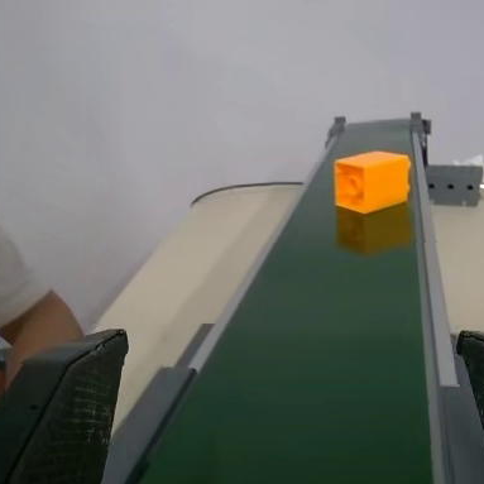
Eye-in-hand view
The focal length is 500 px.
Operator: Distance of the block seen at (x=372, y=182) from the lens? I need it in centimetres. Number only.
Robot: 31.3
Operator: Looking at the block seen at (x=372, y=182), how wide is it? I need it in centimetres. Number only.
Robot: 4.8
